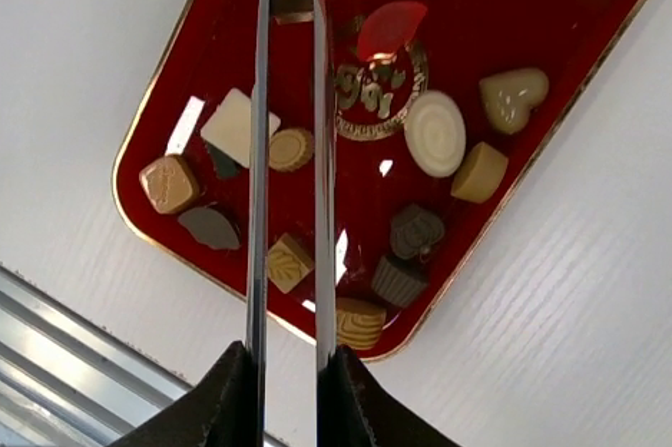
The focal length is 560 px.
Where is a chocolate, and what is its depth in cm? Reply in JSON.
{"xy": [419, 229], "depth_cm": 25.5}
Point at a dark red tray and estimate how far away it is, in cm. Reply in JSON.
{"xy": [507, 10], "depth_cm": 24.2}
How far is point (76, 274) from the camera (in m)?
0.314
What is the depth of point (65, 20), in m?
0.280
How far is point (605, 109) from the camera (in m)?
0.246
